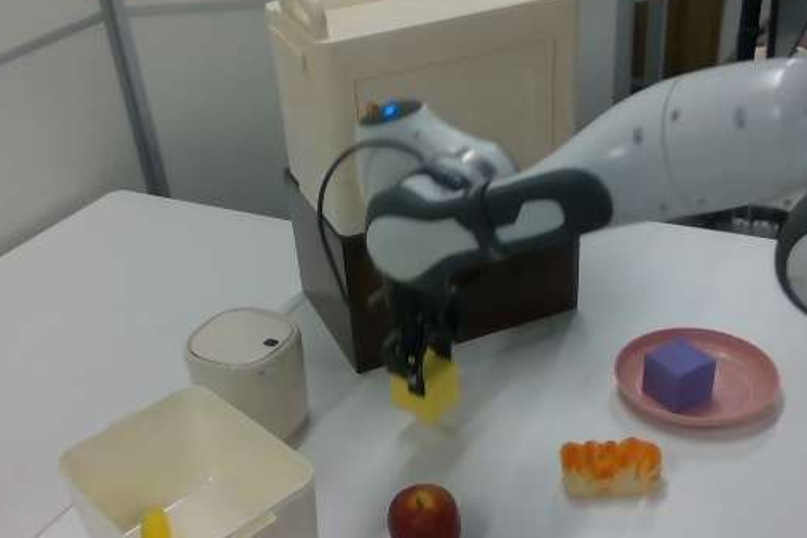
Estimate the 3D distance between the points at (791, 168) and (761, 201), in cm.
5.3
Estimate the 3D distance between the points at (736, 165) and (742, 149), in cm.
1.3
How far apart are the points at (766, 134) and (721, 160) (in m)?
0.04
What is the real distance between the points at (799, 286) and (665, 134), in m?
0.16
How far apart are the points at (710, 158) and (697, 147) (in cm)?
1.3
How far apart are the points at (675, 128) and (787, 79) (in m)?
0.08
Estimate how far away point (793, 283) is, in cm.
66.0
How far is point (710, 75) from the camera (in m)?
0.73
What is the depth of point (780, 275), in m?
0.68
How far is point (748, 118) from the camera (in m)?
0.69
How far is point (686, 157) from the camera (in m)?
0.73
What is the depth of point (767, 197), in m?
0.73
